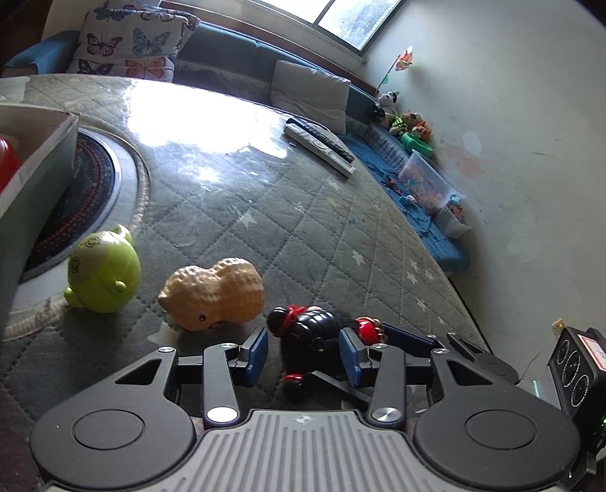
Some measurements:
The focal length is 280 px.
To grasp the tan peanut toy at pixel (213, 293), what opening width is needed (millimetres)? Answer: Something like 37 millimetres.
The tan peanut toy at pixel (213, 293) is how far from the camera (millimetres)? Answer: The depth is 166 millimetres.
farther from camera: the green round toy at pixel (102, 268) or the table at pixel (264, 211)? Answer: My answer is the table.
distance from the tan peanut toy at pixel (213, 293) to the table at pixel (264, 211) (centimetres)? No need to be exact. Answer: approx 16 centimetres
